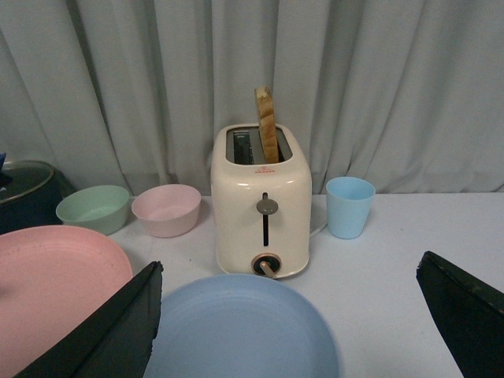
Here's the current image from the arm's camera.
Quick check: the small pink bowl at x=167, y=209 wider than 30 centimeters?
no

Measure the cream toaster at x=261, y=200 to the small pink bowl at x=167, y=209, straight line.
Around 29.4 centimeters, point to point.

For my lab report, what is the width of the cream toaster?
Around 12.1 centimeters, I'd say.

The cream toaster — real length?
Somewhere around 17.9 centimeters.

